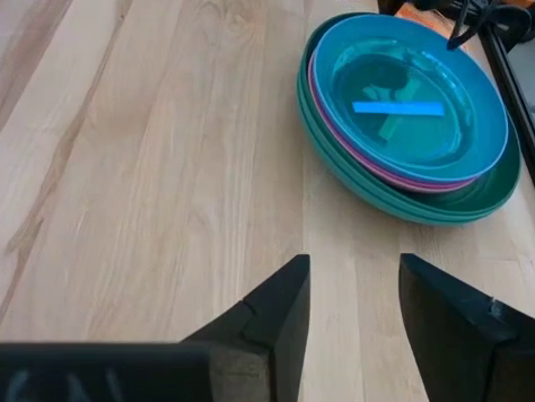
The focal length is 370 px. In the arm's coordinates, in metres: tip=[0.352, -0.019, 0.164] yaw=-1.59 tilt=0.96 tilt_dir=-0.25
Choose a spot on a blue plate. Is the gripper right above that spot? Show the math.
Blue plate: at (385, 61)
Going straight down, the gripper lands at: (251, 363)
Offset right in the picture: about 0.094 m
Offset up in the picture: about 0.274 m
Picture right, in the arm's axes = (cos(yaw), sin(yaw)) = (cos(-1.59), sin(-1.59)) = (-0.019, -1.000)
Picture up, in the arm's axes = (-sin(yaw), cos(yaw)) = (1.000, -0.019)
Move = offset right * picture right + offset up * picture up = 0.094 * (-0.019, -1.000) + 0.274 * (1.000, -0.019) = (0.272, -0.099) m
New position = tip + move = (0.352, -0.019) + (0.272, -0.099) = (0.624, -0.118) m
Length of the move = sqrt(0.272^2 + (-0.099)^2) = 0.289 m
Lined up (within 0.02 m)? 0.289 >= 0.02, so no
